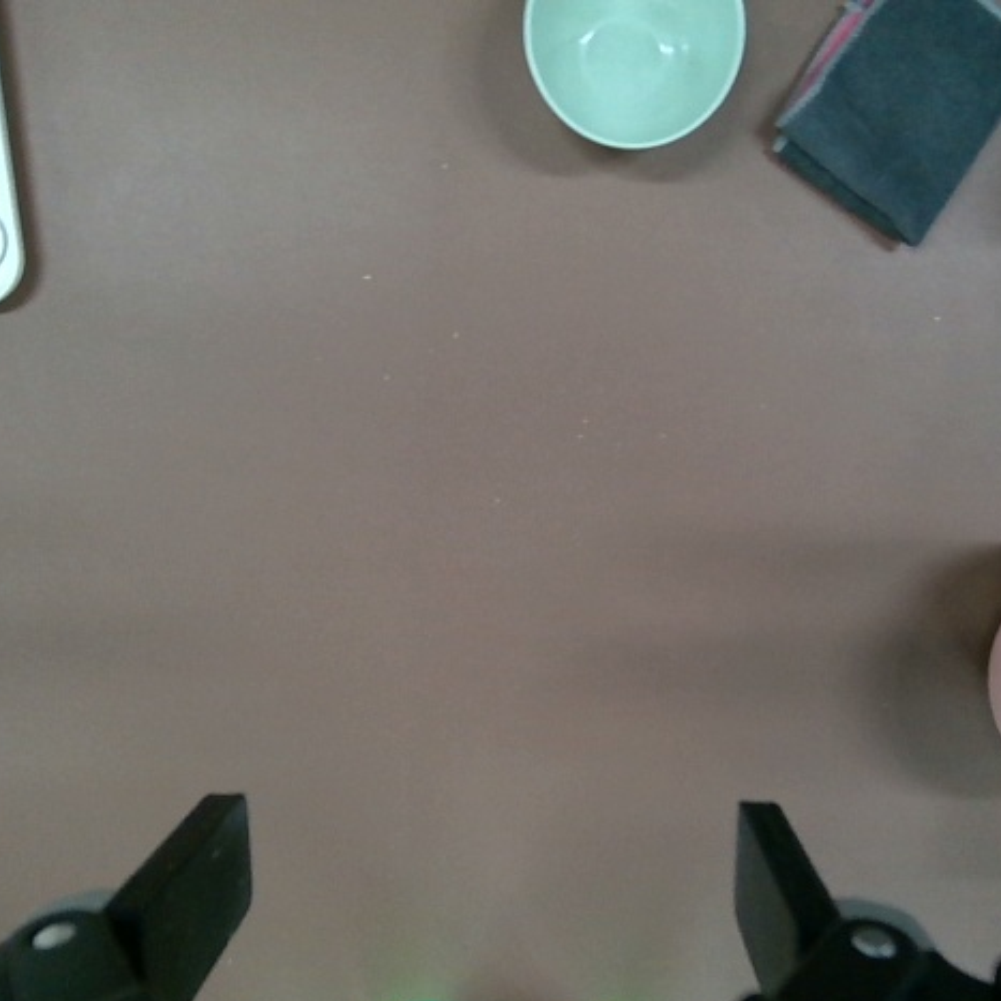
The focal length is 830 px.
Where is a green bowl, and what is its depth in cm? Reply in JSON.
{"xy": [631, 73], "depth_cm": 49.4}
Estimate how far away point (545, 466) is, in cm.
55.6
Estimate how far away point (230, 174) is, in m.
0.504
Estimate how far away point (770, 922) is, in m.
0.124
